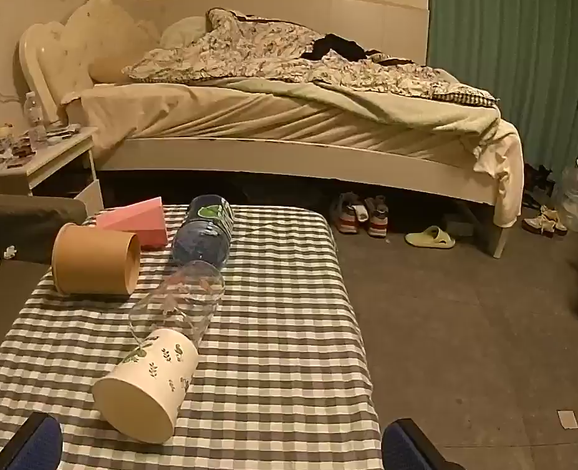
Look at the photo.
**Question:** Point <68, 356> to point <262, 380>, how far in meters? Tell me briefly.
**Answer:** The distance separating point <68, 356> and point <262, 380> is roughly 0.20 m.

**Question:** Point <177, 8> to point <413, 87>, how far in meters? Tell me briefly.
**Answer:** The distance separating point <177, 8> and point <413, 87> is roughly 2.01 m.

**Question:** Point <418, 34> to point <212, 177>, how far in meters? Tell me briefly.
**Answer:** The distance separating point <418, 34> and point <212, 177> is roughly 2.03 m.

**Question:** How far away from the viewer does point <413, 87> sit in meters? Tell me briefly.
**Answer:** From where the picture was taken, point <413, 87> is about 1.40 m away.

